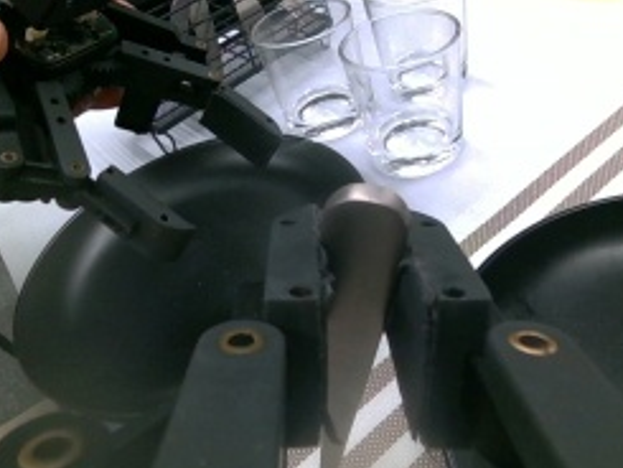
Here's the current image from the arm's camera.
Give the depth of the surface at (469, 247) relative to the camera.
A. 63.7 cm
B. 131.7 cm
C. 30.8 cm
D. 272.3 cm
C.
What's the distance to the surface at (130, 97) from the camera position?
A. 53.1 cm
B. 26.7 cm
B.
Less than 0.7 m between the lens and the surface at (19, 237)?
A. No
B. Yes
B.
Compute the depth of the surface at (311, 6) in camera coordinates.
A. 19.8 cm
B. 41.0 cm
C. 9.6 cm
B.
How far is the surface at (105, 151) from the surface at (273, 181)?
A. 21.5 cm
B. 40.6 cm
A.
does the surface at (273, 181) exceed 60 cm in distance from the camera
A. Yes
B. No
B.
